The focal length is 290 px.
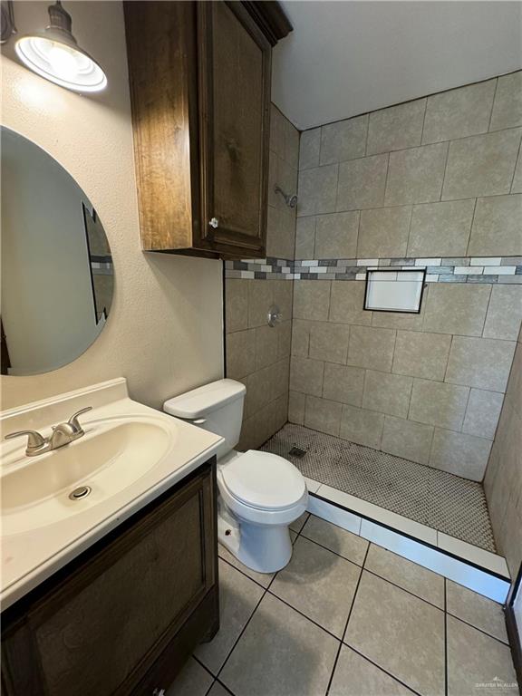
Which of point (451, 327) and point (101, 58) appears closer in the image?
point (101, 58)

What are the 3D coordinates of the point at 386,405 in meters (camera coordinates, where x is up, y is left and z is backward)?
(-0.40, -0.87, -1.99)

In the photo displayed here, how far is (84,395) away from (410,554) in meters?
1.62

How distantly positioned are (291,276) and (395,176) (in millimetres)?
876

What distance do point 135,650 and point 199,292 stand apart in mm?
1237

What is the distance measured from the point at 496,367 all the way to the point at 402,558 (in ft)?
3.78

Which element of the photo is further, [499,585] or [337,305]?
[337,305]

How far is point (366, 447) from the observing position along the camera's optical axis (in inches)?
83.2

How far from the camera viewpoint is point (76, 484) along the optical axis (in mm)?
846

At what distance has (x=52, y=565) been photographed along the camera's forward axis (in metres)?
0.50

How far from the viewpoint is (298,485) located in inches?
48.9

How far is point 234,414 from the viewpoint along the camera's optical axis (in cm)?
145

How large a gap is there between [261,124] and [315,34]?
1.53 ft

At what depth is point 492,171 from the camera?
4.90ft

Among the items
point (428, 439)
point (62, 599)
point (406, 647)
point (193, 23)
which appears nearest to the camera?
point (62, 599)

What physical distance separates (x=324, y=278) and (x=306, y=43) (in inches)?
47.1

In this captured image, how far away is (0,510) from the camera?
0.69 m

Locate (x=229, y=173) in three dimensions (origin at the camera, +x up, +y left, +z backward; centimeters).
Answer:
(63, 11, -104)

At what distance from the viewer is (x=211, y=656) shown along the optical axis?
1.03m

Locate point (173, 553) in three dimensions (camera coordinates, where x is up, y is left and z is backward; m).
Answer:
(-0.56, 0.24, -0.79)

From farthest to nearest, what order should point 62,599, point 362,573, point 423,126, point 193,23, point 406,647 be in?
point 423,126 > point 362,573 > point 406,647 > point 193,23 > point 62,599

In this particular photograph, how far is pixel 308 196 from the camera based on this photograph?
79.4 inches

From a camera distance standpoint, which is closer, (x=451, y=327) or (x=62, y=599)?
(x=62, y=599)
